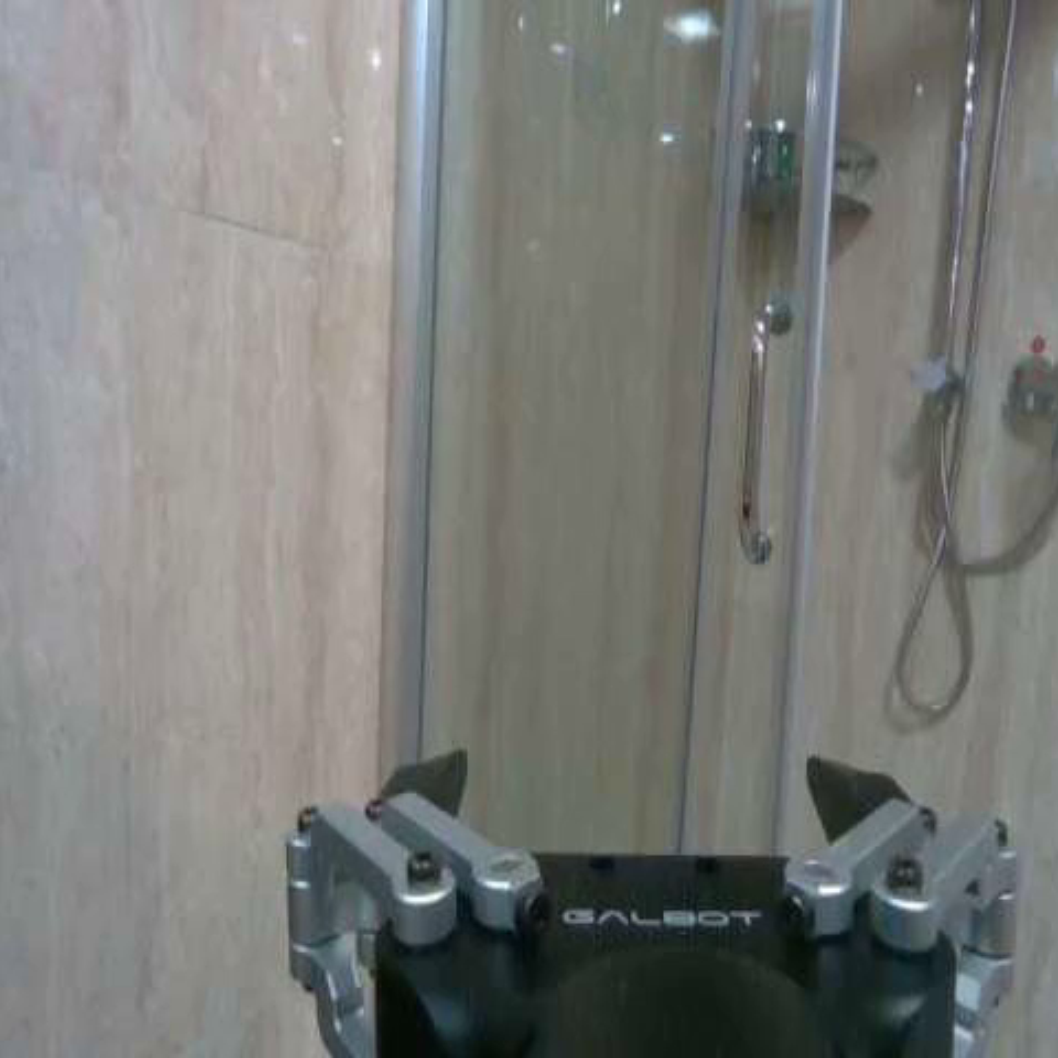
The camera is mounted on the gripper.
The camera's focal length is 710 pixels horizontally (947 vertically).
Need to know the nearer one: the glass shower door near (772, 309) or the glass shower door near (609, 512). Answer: the glass shower door near (772, 309)
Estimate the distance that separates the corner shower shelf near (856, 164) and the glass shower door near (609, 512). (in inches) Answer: They're about 36.4 inches apart.
